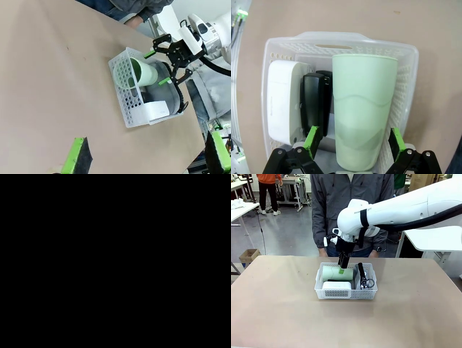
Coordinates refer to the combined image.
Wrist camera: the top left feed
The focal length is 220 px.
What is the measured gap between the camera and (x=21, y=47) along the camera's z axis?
1.246ft

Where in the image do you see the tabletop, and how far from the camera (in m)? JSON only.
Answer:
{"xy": [12, 77], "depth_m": 0.345}

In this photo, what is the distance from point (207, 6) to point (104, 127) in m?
2.913

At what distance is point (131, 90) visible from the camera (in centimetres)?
55.4

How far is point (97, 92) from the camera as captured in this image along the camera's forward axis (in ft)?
1.710

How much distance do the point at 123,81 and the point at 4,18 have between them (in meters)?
0.334

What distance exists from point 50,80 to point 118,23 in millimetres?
418

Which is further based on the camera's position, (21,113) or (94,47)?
(94,47)

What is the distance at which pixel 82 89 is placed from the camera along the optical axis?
484 mm

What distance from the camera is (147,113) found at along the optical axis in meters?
0.519

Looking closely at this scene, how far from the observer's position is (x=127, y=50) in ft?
1.888

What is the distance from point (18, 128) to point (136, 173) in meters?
0.334

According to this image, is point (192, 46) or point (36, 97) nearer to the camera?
point (36, 97)

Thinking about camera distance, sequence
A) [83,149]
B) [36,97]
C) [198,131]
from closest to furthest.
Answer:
[83,149] → [36,97] → [198,131]

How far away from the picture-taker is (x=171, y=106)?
0.682 m

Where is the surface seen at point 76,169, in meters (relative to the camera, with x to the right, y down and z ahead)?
(-0.024, 0.049, 0.121)

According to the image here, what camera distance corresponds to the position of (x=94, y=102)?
50.2 cm

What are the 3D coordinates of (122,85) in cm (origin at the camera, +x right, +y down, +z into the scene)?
(1.9, -0.2, 57.3)
